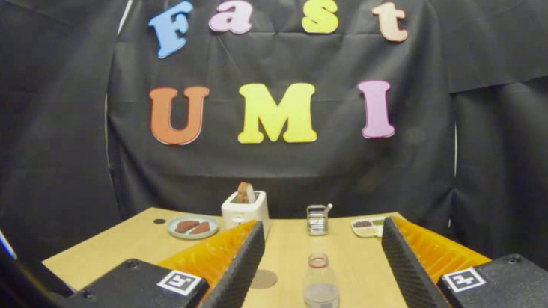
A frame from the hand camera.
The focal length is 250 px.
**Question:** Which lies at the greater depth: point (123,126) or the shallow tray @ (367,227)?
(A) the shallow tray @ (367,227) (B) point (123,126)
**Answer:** (B)

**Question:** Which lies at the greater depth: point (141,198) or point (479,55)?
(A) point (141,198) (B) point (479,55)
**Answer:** (A)

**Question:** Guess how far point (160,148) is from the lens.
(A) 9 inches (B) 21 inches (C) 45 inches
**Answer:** (C)

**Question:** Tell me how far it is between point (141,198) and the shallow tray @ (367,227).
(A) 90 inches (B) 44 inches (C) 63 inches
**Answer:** (B)

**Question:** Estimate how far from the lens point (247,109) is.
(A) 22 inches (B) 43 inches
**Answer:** (B)

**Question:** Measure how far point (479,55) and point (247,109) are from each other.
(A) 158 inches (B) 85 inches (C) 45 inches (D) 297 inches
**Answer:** (C)

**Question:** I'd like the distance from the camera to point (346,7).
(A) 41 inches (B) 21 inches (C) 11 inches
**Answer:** (A)

